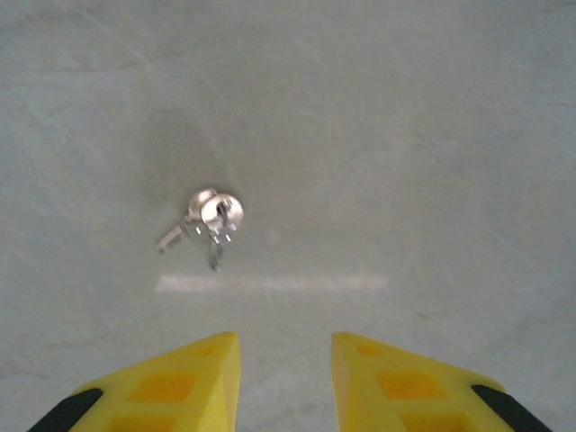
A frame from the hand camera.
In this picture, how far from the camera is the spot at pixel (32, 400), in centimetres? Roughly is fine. I'd estimate 14 centimetres.
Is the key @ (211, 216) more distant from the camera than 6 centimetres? yes
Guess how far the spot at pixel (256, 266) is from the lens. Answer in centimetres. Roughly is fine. Approximately 13 centimetres.
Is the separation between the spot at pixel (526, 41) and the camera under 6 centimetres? no
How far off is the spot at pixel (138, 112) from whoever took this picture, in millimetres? 106 millimetres.
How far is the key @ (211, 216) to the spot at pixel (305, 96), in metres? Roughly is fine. I'd say 0.05 metres.
